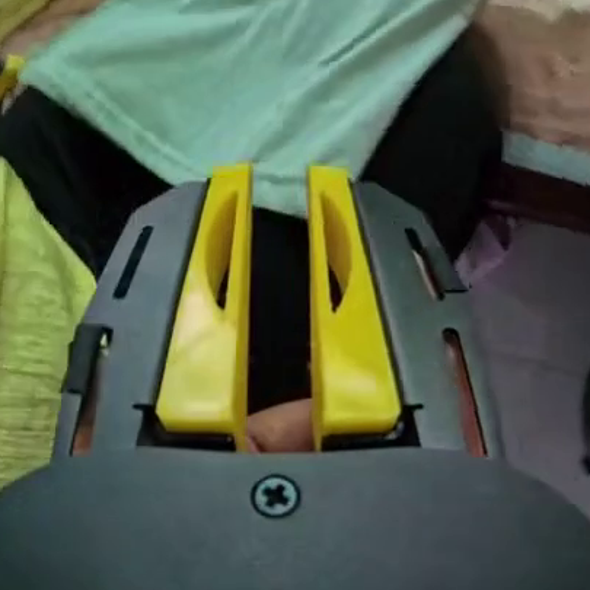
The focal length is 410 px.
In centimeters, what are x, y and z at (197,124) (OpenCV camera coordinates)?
(-13.0, -22.1, 49.5)

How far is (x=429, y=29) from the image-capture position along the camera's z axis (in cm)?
36.1

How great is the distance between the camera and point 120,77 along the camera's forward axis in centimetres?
52.3

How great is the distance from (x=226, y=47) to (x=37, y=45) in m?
0.71

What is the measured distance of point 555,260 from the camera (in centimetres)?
98.4

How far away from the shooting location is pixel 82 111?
50.4cm

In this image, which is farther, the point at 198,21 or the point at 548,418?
the point at 548,418

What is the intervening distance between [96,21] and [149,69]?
200mm

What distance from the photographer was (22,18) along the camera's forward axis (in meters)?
0.86

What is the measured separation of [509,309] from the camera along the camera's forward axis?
1023 mm

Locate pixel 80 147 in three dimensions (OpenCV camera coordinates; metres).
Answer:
(-0.323, -0.207, 0.531)

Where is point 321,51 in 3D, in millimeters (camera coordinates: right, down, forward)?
(36, -299, 445)

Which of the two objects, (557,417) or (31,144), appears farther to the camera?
(557,417)

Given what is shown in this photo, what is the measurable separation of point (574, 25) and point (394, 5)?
0.22 meters

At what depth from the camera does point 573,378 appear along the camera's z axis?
92.5cm

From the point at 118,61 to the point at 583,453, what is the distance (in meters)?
1.32

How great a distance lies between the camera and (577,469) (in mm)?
881

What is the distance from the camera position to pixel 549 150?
47.6 cm

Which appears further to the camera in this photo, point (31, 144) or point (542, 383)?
point (542, 383)

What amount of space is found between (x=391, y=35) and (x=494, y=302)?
2.803ft

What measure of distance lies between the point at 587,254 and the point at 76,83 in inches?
48.53
